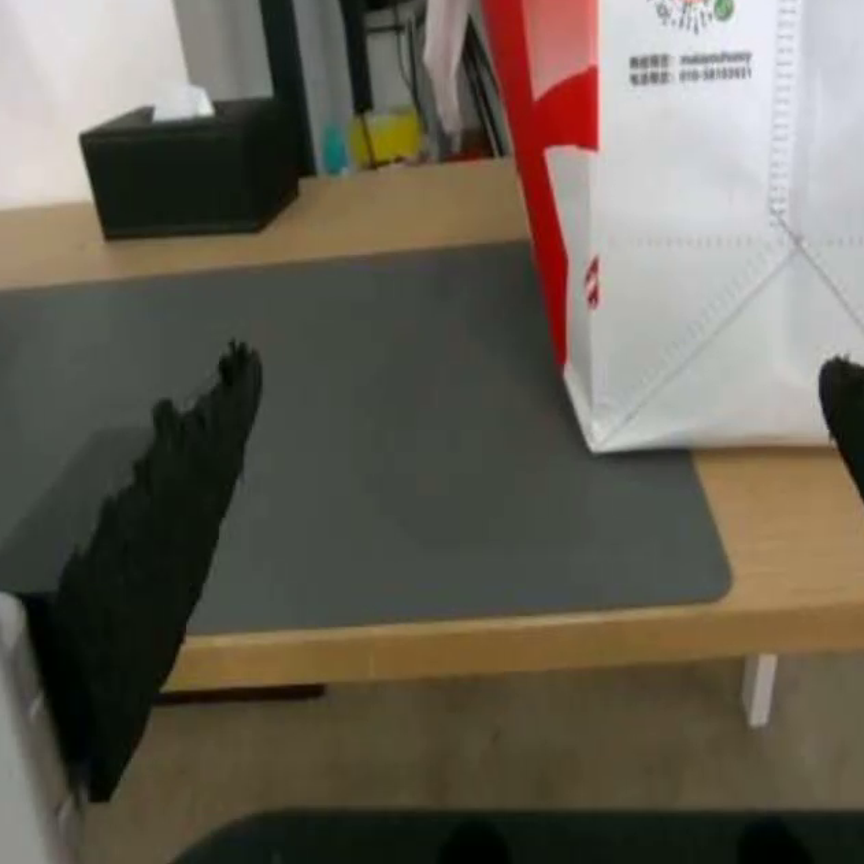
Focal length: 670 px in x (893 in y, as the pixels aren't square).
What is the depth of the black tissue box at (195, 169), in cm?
74.4
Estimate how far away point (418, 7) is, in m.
2.122
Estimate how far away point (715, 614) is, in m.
0.330
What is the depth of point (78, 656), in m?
0.072
